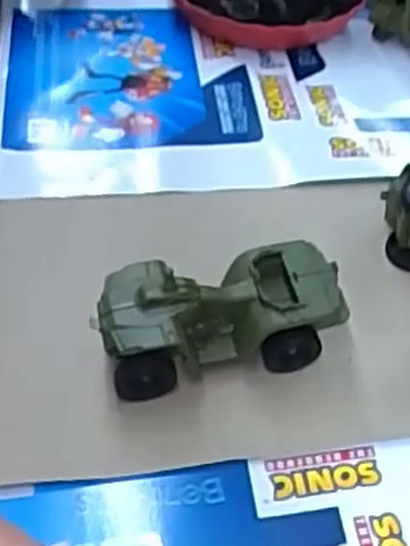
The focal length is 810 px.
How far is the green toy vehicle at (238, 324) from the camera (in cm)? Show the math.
Edges: (102, 342), (344, 295)
Physical size ≈ 18.6 cm
Size in the image = √((344 − 102)² + (342 − 295)²) = 247 px
Distance from the camera = focal length × physical size ÷ size in the image = 810 × 18.6 ÷ 247 = 61.0 cm
